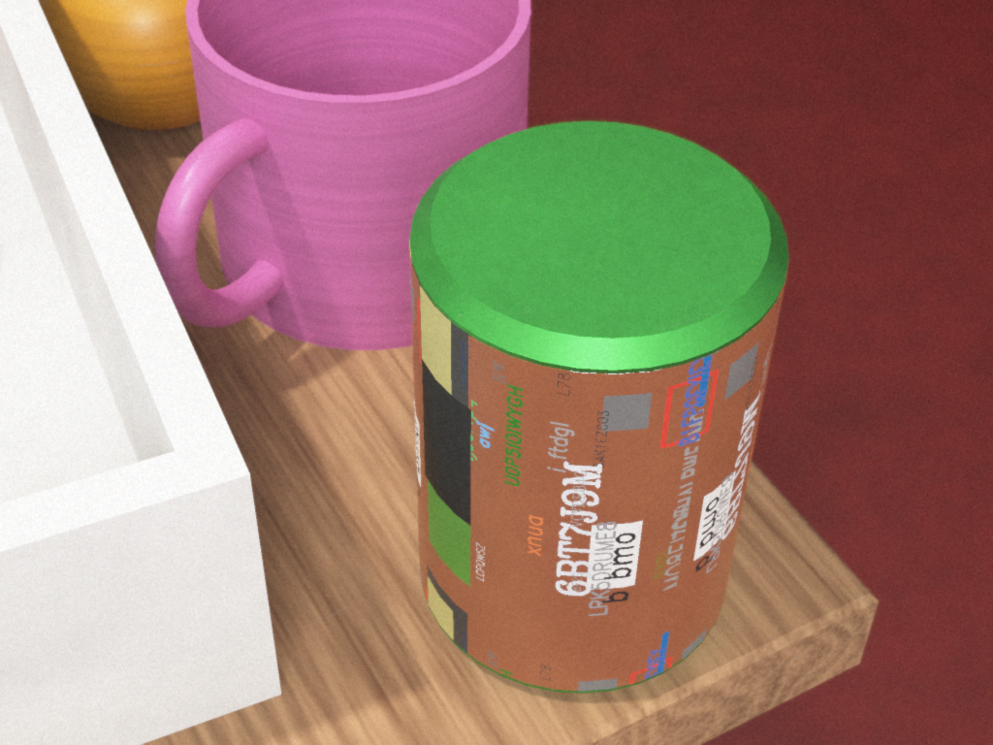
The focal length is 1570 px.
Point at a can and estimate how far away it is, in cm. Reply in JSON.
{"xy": [587, 396], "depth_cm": 28.6}
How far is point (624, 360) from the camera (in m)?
0.281
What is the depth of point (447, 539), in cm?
33.8
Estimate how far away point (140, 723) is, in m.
0.341
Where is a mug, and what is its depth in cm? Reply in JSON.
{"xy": [331, 154], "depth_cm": 38.9}
